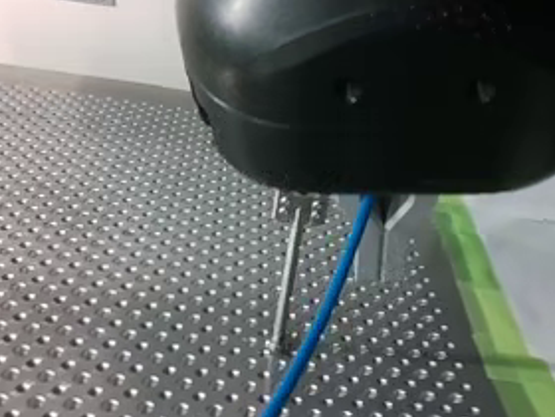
the surface at (52,78) camera depth - 767mm
depth reading for the surface at (78,356) - 388mm
3D distance between the surface at (58,0) and the surface at (419,408) - 1073mm
camera range to the surface at (371,382) - 397mm
lens-to-surface at (58,0) distance - 1185mm
